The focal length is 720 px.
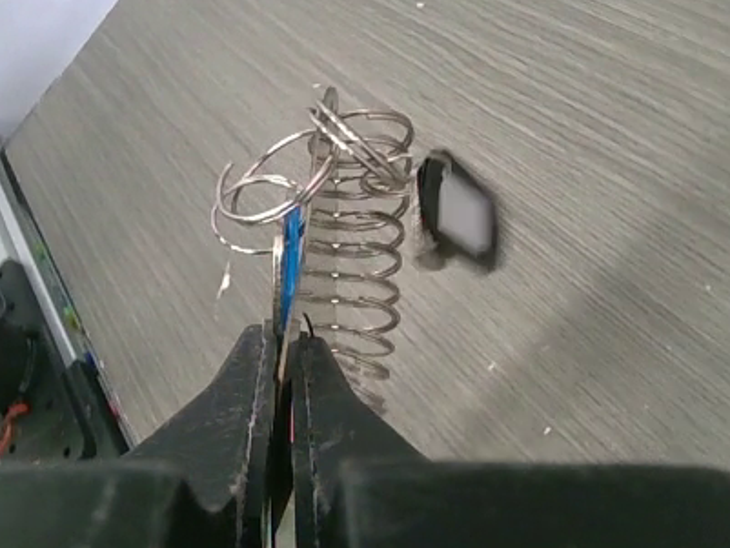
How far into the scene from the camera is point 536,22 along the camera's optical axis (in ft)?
1.14

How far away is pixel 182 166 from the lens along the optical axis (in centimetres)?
45.4

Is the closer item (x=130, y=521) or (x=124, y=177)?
(x=130, y=521)

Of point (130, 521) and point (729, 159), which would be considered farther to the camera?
point (729, 159)

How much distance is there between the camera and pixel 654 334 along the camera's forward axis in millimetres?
272

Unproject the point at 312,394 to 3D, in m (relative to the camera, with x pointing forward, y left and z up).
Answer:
(0.107, 0.008, -0.018)

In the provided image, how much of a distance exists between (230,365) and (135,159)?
403 millimetres

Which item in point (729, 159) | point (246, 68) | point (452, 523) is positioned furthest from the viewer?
point (246, 68)

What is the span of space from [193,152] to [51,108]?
0.672 feet

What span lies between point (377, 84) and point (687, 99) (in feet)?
0.51

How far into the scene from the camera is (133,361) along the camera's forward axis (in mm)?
414

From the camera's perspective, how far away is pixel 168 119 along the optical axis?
1.580 feet

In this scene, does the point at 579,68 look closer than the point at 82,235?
Yes

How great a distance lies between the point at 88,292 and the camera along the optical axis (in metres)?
0.46

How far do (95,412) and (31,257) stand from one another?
163 mm

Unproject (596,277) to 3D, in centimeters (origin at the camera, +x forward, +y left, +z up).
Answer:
(29.1, -9.0, -0.1)

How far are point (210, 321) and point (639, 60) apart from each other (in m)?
0.25

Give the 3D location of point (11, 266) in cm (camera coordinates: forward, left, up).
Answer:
(50.1, 26.0, 0.5)

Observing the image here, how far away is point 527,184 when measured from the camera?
0.32 metres

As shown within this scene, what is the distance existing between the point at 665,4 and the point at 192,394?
294 millimetres

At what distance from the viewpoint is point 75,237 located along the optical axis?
19.38 inches

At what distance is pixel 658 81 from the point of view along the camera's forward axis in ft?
1.00

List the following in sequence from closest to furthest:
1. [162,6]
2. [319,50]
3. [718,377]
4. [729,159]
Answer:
[718,377], [729,159], [319,50], [162,6]
